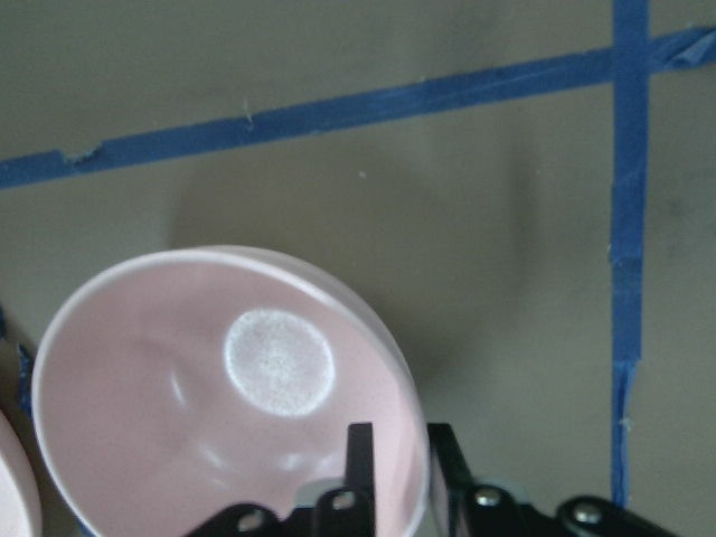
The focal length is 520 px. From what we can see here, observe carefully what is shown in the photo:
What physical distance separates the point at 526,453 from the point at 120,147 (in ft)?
0.613

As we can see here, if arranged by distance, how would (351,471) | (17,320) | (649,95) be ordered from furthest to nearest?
1. (17,320)
2. (649,95)
3. (351,471)

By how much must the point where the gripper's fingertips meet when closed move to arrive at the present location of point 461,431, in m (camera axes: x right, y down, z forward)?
(0.028, 0.005, 0.041)

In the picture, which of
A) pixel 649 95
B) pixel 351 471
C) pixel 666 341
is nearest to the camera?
pixel 351 471

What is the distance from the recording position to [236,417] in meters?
0.199

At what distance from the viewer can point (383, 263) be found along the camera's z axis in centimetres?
18.1

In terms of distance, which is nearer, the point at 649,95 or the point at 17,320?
the point at 649,95

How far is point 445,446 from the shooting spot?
141 mm

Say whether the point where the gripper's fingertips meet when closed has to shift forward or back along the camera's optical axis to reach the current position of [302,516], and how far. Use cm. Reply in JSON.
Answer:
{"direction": "back", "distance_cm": 4.5}

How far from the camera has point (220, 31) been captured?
159 millimetres

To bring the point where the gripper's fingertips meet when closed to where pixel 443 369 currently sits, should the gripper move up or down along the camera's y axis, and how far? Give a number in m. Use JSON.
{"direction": "up", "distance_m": 0.021}

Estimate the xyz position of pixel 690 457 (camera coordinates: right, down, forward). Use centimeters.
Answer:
(12.5, 7.0, 19.5)

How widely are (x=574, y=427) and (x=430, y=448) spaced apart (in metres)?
0.078

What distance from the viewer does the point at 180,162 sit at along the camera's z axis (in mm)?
176

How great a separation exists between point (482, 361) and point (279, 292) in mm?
78

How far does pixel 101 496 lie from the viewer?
6.55 inches

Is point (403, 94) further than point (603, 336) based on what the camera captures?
No

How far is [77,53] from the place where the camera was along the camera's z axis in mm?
166

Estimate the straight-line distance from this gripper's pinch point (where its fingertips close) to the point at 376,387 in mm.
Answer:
26

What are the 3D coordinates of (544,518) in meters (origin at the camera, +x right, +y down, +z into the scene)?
(0.041, 0.054, 0.113)

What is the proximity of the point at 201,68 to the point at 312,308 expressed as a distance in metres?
0.085

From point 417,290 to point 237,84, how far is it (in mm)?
90

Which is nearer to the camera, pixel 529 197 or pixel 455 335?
pixel 529 197

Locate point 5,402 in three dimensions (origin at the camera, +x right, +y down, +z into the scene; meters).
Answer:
(-0.151, 0.056, 0.220)

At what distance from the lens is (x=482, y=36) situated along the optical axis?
0.498ft

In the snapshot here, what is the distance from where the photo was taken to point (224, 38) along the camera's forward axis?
160mm

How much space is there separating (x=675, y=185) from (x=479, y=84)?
69 millimetres
